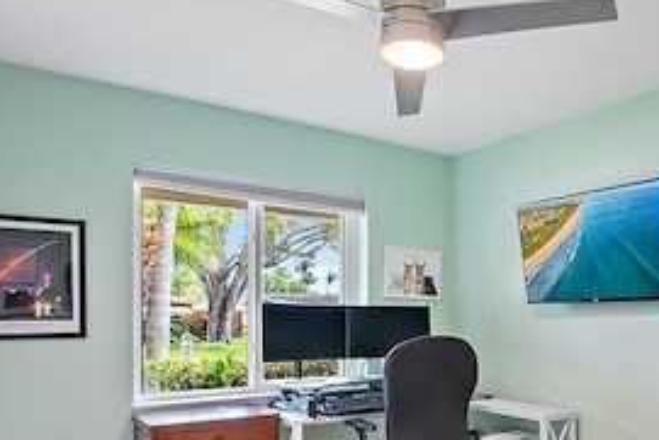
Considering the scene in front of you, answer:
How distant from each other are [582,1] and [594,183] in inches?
67.3

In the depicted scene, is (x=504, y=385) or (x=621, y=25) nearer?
(x=621, y=25)

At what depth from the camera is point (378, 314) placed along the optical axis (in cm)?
375

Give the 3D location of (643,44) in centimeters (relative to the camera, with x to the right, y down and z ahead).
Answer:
(125, -70, 256)

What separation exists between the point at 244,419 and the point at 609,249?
6.31 ft

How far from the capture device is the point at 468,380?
9.82 feet

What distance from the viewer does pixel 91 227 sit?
3.40 m

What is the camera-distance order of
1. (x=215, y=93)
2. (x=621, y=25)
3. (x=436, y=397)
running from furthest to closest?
(x=215, y=93), (x=436, y=397), (x=621, y=25)

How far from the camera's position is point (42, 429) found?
10.4 feet

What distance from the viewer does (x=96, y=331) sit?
3.35 m

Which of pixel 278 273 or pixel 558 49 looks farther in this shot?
pixel 278 273

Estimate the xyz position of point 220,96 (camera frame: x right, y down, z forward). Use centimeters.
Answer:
(-48, -57, 357)

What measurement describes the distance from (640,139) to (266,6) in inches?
70.3

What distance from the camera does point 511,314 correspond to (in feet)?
12.4

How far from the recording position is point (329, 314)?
12.1 feet

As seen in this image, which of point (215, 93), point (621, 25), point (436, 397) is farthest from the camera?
point (215, 93)

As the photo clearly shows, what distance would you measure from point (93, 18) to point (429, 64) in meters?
1.36

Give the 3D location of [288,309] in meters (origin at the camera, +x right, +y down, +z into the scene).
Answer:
(-0.19, 0.49, 3.58)

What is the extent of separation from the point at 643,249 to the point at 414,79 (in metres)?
1.38

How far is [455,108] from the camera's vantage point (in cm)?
345

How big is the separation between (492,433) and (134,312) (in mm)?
2014

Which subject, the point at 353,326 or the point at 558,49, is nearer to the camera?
the point at 558,49

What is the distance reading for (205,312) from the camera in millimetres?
3708
